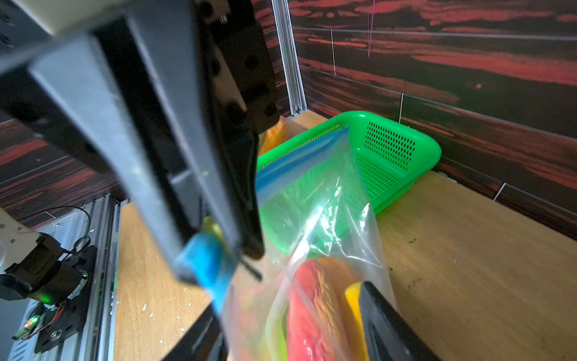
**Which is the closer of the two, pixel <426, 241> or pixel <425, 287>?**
Pixel <425, 287>.

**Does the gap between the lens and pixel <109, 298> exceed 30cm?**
Yes.

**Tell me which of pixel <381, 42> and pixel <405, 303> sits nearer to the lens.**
Pixel <405, 303>.

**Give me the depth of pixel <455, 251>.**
34.3cm.

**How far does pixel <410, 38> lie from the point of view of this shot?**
38.3cm.

